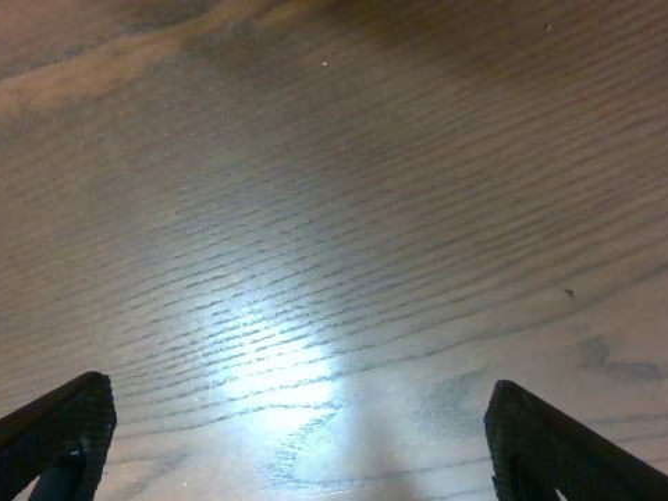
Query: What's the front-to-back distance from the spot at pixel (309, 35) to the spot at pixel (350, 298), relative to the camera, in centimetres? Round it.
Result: 4 centimetres behind.
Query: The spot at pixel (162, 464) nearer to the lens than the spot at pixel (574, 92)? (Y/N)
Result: N
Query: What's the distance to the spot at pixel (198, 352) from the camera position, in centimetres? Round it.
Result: That's 22 centimetres.
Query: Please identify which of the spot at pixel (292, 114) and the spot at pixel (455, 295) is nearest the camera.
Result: The spot at pixel (292, 114).
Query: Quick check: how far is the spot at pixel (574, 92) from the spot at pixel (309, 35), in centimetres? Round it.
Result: ~11 centimetres
